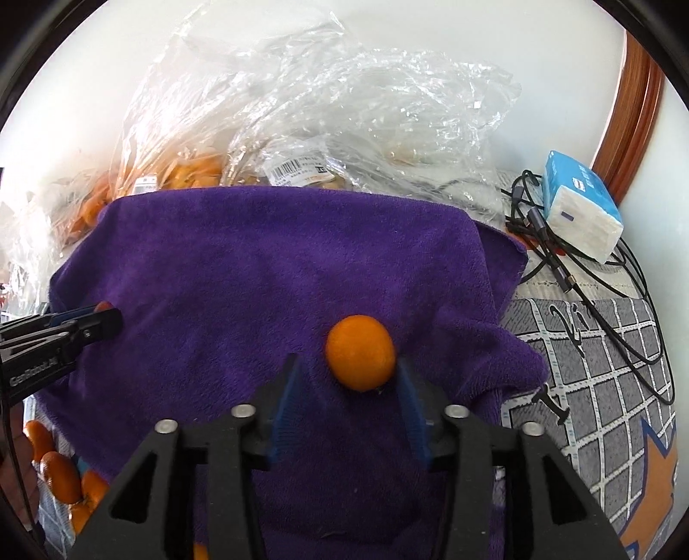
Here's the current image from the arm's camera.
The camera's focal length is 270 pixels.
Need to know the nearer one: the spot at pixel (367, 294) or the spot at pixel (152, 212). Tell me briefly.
The spot at pixel (367, 294), it seems.
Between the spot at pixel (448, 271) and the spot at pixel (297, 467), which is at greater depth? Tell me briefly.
The spot at pixel (448, 271), it's more distant.
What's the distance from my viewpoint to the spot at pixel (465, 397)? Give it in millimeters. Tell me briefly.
Its depth is about 99 millimeters.
